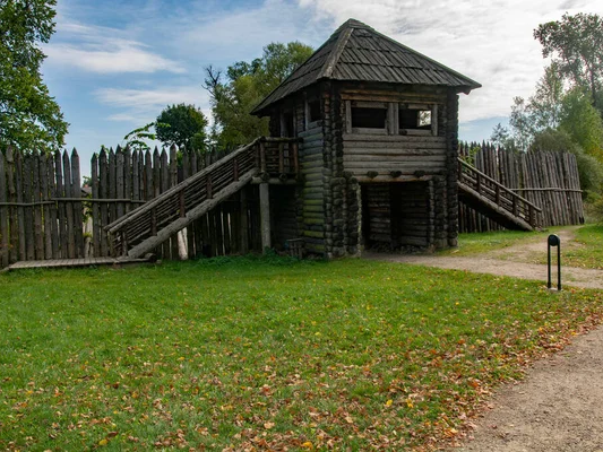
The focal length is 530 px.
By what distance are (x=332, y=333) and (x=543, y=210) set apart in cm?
1919

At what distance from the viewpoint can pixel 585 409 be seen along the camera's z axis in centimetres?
528

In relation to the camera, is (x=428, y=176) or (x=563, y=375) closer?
(x=563, y=375)

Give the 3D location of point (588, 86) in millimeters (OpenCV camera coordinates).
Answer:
(24612, -11975, 45654)

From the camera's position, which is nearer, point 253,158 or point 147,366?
point 147,366

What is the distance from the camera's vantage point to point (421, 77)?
16.0 m

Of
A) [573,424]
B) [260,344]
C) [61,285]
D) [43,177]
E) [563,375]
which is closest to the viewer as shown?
[573,424]

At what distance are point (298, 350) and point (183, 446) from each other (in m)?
2.70

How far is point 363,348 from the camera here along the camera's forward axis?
7.21m

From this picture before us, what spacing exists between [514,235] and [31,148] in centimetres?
1862

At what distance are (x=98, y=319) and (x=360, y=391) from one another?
498 centimetres

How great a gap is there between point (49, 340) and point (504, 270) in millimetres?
9733

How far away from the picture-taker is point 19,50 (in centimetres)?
2189

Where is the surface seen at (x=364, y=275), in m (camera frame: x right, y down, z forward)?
(1.51, 1.17, 12.63)

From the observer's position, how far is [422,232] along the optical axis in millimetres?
17097

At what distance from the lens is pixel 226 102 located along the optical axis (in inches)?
1624

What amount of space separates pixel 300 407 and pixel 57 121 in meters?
20.9

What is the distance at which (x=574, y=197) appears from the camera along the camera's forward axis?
996 inches

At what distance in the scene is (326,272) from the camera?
13.1m

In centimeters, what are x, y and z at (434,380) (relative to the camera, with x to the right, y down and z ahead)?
(152, 176, 605)

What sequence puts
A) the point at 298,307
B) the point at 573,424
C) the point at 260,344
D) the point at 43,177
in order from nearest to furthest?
the point at 573,424
the point at 260,344
the point at 298,307
the point at 43,177

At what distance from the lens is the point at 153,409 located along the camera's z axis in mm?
5449

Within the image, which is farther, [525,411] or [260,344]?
[260,344]
